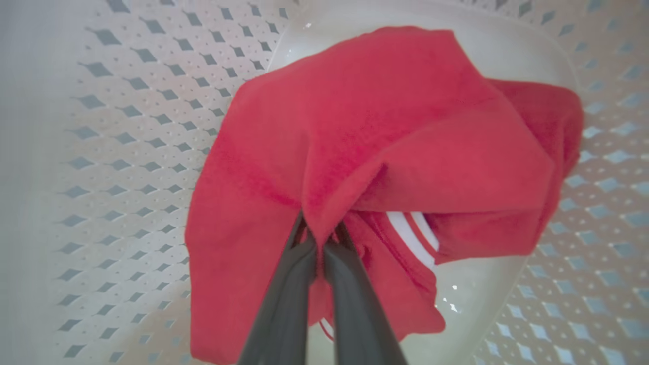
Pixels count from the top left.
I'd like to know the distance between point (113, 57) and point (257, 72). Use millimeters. About 83 mm
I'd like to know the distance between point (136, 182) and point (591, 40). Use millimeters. About 222 mm
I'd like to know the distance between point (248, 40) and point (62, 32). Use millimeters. About 87 mm
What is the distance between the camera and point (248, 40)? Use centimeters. About 15 cm
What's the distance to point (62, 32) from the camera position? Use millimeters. About 79 mm
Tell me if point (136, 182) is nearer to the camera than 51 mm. Nope
